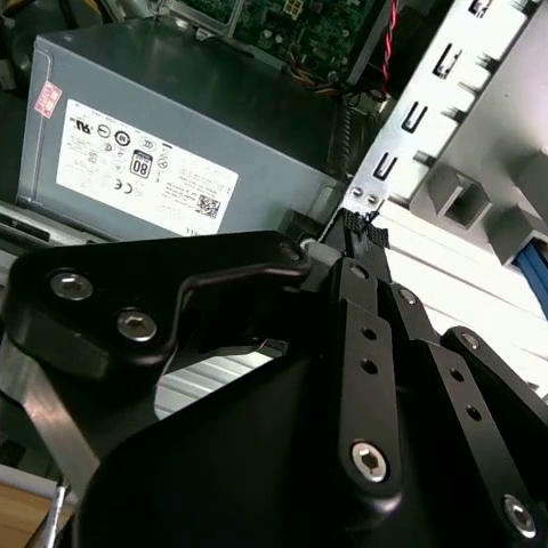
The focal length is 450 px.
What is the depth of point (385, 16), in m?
0.16
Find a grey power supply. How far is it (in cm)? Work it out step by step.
Location: (163, 134)
Endpoints: (26, 127), (332, 132)
Apparent size = √((332 - 26)² + (132 - 127)²) = 306 px
Physical size ≈ 14.5 cm
Distance = focal length · physical size / apparent size = 450 · 14.5 / 306 = 21.3 cm
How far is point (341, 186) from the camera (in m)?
0.20
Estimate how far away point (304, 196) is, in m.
0.21
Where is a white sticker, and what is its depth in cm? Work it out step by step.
Location: (113, 162)
Endpoints: (62, 140), (225, 209)
Apparent size = √((225 - 62)² + (209 - 140)²) = 177 px
Physical size ≈ 7.7 cm
Distance = focal length · physical size / apparent size = 450 · 7.7 / 177 = 19.6 cm
